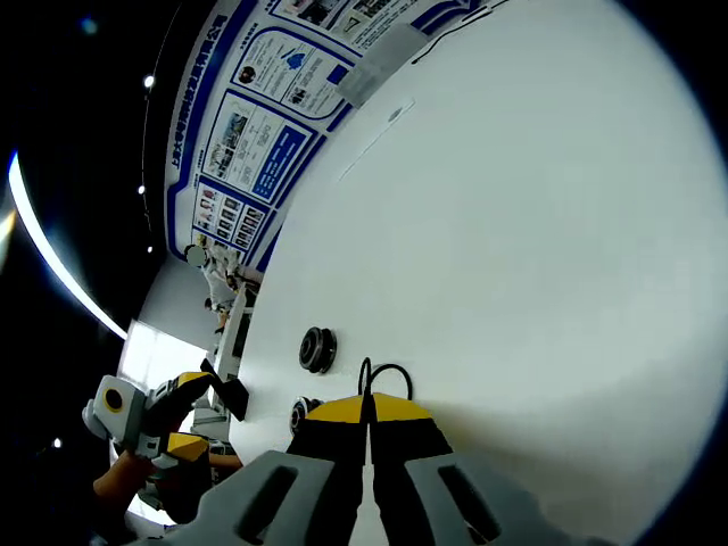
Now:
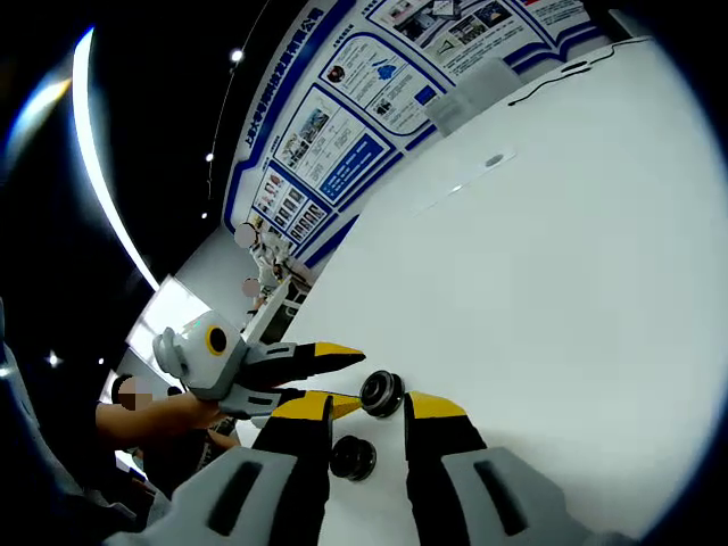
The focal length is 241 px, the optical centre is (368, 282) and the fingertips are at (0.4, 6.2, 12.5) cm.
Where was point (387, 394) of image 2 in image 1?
[318, 347]
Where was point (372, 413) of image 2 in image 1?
[312, 370]
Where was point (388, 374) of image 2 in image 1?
[317, 329]
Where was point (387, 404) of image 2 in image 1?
[321, 357]
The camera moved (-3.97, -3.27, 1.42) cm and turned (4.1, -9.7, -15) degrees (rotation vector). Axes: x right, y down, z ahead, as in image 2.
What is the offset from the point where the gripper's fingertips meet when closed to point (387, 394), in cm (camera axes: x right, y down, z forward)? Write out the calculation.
In image 1: (318, 347)
Lens distortion: too large to triangulate
Depth by eye ≈ 18.5 cm
Right of the camera ≈ 1.5 cm
Down from the camera ≈ 9.3 cm
From the fingertips = (right, down, depth) - fingertips = (1.5, 9.3, 18.5) - (0.4, 6.2, 12.5) = (1.1, 3.1, 6.0) cm
Between the fingers? no
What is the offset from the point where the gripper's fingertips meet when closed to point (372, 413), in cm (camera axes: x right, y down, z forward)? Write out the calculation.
In image 1: (312, 370)
Lens distortion: too large to triangulate
Depth by eye ≈ 18.8 cm
Right of the camera ≈ 0.3 cm
Down from the camera ≈ 11.4 cm
From the fingertips = (right, down, depth) - fingertips = (0.3, 11.4, 18.8) - (0.4, 6.2, 12.5) = (-0.1, 5.2, 6.3) cm
Between the fingers? no
